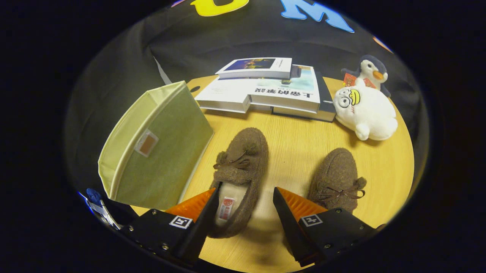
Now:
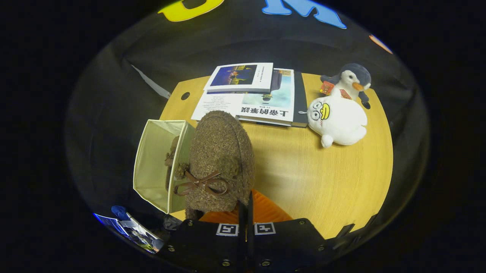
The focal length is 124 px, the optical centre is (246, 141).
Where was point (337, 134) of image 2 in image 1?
[373, 121]
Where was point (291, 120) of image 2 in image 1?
[317, 102]
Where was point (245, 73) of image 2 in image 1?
[263, 63]
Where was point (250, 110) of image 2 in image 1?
[266, 90]
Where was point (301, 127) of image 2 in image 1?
[326, 121]
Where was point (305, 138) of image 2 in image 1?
[332, 133]
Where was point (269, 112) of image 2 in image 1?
[290, 93]
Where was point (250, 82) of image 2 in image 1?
[268, 67]
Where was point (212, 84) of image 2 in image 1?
[226, 69]
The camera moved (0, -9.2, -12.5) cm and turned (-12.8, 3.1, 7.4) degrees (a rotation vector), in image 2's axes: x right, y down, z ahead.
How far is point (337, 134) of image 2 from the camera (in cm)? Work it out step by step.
Same point in image 1: (373, 121)
Lens distortion: too large to triangulate
Estimated depth ~ 27.4 cm
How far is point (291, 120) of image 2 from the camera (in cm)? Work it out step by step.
Same point in image 1: (317, 102)
Lens distortion: too large to triangulate
Estimated depth ~ 32.3 cm
